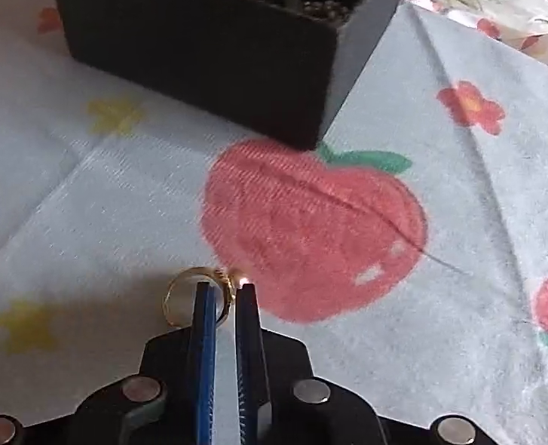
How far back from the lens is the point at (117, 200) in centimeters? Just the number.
15.4

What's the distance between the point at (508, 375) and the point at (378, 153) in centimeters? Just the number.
9.6

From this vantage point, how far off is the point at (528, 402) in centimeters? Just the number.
12.6

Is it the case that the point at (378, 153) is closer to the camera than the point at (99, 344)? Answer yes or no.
no

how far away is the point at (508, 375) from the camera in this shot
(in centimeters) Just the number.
13.1

